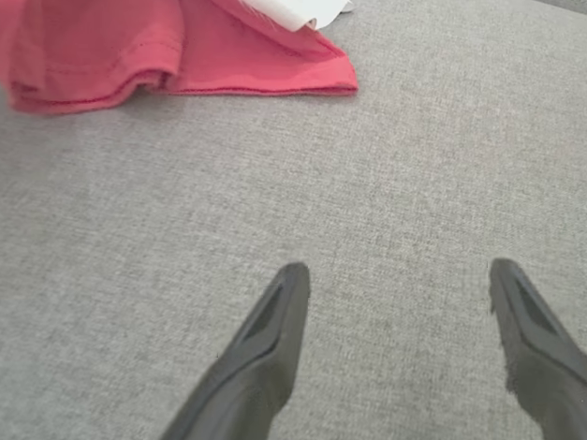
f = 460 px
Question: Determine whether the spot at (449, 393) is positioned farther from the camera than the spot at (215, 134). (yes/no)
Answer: no

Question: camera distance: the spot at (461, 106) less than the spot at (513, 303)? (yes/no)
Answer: no

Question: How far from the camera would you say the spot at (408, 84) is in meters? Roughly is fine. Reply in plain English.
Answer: Along the camera's viewing axis, the spot at (408, 84) is 0.22 m out.

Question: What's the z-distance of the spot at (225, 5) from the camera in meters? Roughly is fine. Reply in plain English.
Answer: The spot at (225, 5) is at a depth of 0.22 m.

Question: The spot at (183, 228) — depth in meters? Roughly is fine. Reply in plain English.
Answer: The distance between the lens and the spot at (183, 228) is 0.17 m.

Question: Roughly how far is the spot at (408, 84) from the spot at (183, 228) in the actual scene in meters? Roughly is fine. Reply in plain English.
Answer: The Euclidean distance from the spot at (408, 84) to the spot at (183, 228) measures 0.13 m.

